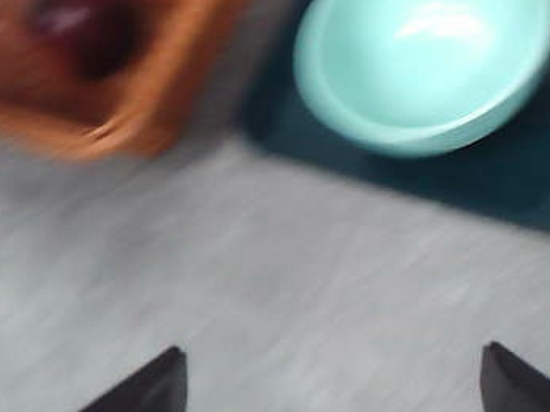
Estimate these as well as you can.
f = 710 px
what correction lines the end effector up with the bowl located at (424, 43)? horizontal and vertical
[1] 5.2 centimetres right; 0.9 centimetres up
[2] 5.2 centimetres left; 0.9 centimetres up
1
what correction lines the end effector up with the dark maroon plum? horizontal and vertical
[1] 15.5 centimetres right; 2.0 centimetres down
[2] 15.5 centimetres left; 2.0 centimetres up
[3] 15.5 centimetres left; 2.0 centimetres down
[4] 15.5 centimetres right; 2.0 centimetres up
2
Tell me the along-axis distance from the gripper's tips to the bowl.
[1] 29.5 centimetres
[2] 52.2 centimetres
1
